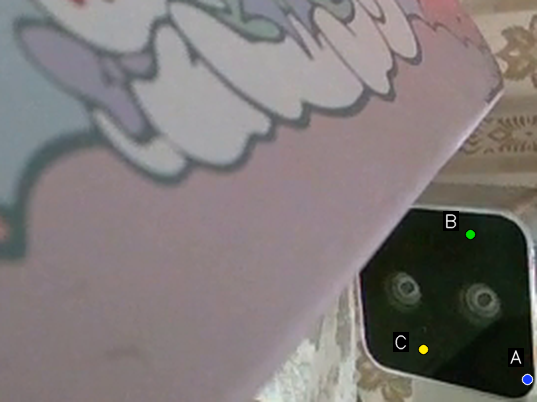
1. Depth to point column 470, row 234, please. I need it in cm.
Around 17.0 cm
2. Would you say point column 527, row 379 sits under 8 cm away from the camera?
No
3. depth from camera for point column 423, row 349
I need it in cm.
Around 18.3 cm
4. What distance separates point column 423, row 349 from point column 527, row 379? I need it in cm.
Around 2.3 cm
